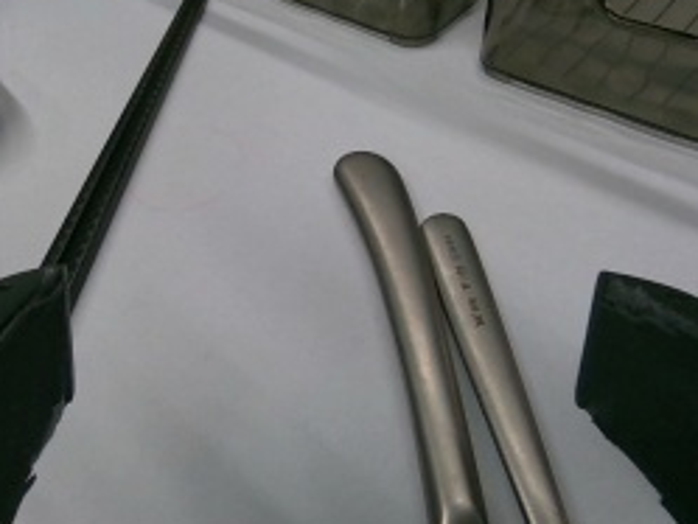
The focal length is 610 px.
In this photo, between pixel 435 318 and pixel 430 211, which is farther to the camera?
pixel 430 211

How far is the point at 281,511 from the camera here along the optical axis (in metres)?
0.125

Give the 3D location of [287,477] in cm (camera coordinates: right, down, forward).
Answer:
(-1.3, 4.6, 12.9)

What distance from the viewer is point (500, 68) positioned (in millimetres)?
209

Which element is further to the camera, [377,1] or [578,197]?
[377,1]

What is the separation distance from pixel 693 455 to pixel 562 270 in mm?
88

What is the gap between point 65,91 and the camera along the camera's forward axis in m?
0.219

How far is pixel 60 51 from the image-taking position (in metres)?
0.236

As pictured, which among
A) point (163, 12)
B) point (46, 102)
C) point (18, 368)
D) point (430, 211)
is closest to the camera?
point (18, 368)

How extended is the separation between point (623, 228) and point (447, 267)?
4.8cm

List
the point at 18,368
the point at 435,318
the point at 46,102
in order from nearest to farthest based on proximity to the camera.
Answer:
the point at 18,368
the point at 435,318
the point at 46,102

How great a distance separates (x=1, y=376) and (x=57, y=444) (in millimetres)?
79

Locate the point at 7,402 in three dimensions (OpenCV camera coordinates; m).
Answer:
(-0.040, 0.017, 0.067)

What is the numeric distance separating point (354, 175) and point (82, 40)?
14.6cm

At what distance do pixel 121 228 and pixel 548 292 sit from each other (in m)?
0.118

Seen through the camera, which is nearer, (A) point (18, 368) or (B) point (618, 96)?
(A) point (18, 368)

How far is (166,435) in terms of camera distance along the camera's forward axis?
0.444 feet

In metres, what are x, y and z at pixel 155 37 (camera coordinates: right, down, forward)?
(-0.079, -0.092, 0.239)

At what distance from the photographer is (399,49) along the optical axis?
22.5cm

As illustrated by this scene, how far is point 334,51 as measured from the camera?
8.88 inches

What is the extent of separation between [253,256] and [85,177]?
0.225 ft

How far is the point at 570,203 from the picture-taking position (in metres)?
0.175

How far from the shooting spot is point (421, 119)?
0.657ft
